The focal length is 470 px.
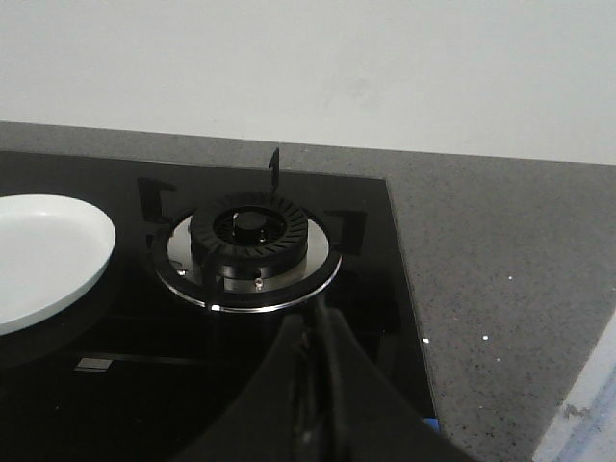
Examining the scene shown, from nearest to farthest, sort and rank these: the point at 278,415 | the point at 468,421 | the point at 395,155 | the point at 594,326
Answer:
1. the point at 278,415
2. the point at 468,421
3. the point at 594,326
4. the point at 395,155

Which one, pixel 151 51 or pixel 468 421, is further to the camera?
pixel 151 51

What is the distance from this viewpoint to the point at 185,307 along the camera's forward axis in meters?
0.391

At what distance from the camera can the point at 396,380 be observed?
1.131ft

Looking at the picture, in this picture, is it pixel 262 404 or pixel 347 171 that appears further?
pixel 347 171

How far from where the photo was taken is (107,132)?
0.685 m

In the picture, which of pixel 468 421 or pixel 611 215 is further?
pixel 611 215

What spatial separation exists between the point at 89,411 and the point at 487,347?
0.978ft

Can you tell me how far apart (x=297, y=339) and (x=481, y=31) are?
2.037 feet

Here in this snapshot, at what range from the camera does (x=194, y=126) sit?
69.1cm

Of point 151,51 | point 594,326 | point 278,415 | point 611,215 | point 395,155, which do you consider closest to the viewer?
point 278,415

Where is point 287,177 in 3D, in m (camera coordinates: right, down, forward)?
(-0.022, -0.053, 0.595)

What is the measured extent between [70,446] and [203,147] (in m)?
0.444

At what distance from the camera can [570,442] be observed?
0.321m

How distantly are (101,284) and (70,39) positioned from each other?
383 millimetres

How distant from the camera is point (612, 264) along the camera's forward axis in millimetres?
498

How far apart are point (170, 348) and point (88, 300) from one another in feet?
0.299

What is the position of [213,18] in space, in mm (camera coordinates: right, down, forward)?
(-117, -256, 607)

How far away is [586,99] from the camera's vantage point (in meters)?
0.657

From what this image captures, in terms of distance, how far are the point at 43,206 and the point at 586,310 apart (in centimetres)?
52.2

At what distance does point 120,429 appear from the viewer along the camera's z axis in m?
0.300

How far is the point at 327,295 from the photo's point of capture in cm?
41.5

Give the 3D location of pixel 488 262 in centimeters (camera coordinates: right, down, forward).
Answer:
(18.7, 4.3, 48.4)
